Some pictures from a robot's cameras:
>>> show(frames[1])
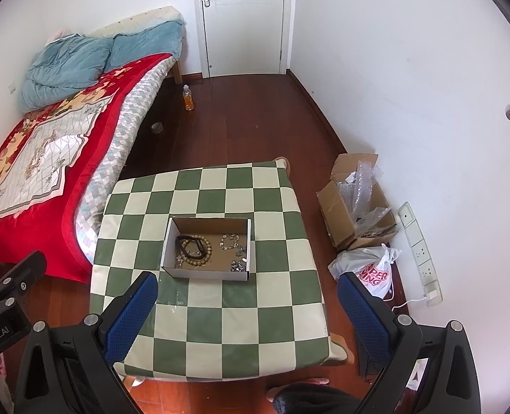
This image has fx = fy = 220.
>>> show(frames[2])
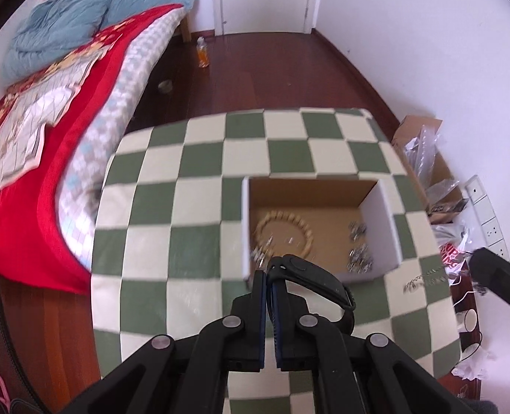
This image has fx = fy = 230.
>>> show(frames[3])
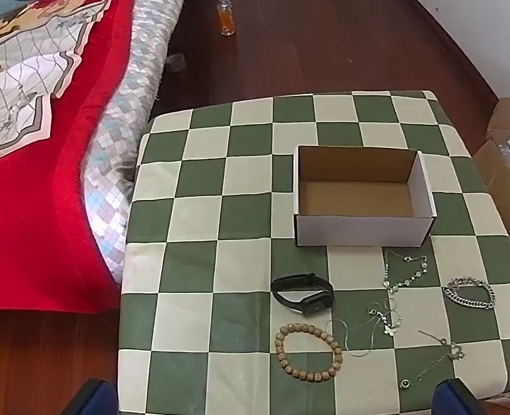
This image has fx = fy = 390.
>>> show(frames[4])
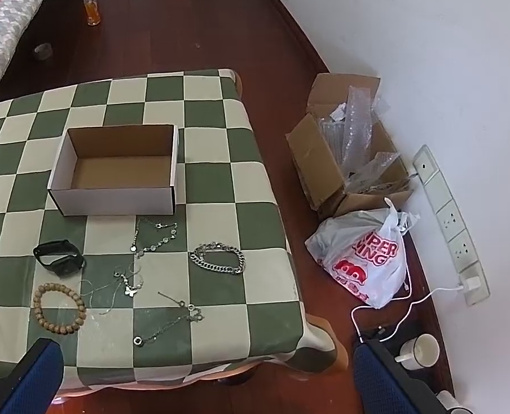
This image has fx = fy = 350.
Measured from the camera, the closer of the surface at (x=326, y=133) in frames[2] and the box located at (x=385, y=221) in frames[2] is the box located at (x=385, y=221) in frames[2].
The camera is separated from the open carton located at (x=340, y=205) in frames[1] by 87.8 cm.
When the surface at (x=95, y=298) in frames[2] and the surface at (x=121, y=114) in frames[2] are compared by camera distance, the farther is the surface at (x=121, y=114) in frames[2].
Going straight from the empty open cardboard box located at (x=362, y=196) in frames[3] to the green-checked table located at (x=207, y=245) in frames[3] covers 23.3 cm.
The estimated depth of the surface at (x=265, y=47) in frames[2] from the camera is 149.0 cm.
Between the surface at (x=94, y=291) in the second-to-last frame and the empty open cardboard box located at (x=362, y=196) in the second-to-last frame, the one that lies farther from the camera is the surface at (x=94, y=291) in the second-to-last frame.
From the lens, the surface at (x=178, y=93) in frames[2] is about 117.9 cm away.
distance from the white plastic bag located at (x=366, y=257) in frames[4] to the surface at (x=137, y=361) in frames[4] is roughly 61.5 cm
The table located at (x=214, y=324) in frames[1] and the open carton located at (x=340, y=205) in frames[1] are 70.7 cm apart.
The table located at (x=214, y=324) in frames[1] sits 39.2 cm from the camera.
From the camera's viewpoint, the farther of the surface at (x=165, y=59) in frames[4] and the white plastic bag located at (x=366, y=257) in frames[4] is the surface at (x=165, y=59) in frames[4].
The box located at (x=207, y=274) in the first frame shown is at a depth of 40.9 cm.
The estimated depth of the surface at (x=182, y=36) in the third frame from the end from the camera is 158.8 cm.
